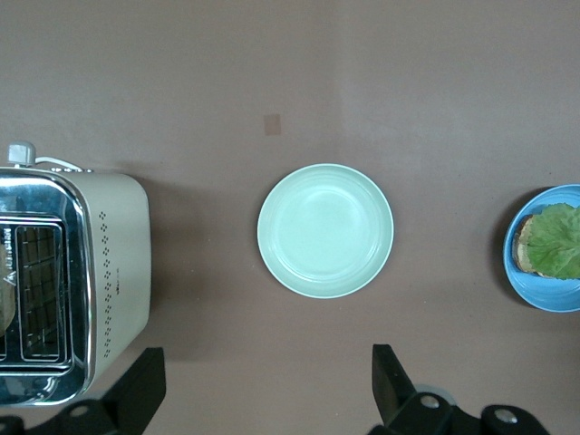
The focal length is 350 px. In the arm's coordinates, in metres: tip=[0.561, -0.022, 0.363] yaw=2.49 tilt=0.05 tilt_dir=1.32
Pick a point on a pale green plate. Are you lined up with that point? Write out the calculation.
Pale green plate: at (325, 231)
Where the gripper would land: (281, 230)
Gap right in the image ≈ 0.067 m
Gap up in the image ≈ -0.004 m
Image right, in the arm's axes = (cos(yaw), sin(yaw)) = (cos(2.49), sin(2.49)) = (-0.795, 0.606)
Image up, in the arm's axes = (-sin(yaw), cos(yaw)) = (-0.606, -0.795)
Move = gap right × image right + gap up × image up = 0.067 × (-0.795, 0.606) + (-0.004) × (-0.606, -0.795) = (-0.051, 0.044) m
Goal = tip + move = (0.561, -0.022) + (-0.051, 0.044) = (0.510, 0.022) m
Distance to move = √((-0.051)² + 0.044²) = 0.067 m
Lined up (within 0.02 m)? 0.067 ≥ 0.02, so no
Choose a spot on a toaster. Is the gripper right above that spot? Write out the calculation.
Toaster: at (110, 273)
Where the gripper would land: (281, 230)
Gap right in the image ≈ -0.191 m
Gap up in the image ≈ -0.024 m
Image right, in the arm's axes = (cos(yaw), sin(yaw)) = (cos(2.49), sin(2.49)) = (-0.795, 0.606)
Image up, in the arm's axes = (-sin(yaw), cos(yaw)) = (-0.606, -0.795)
Move = gap right × image right + gap up × image up = -0.191 × (-0.795, 0.606) + (-0.024) × (-0.606, -0.795) = (0.166, -0.097) m
Goal = tip + move = (0.561, -0.022) + (0.166, -0.097) = (0.727, -0.119) m
Distance to move = √(0.166² + (-0.097)²) = 0.192 m
Lined up (within 0.02 m)? 0.192 ≥ 0.02, so no
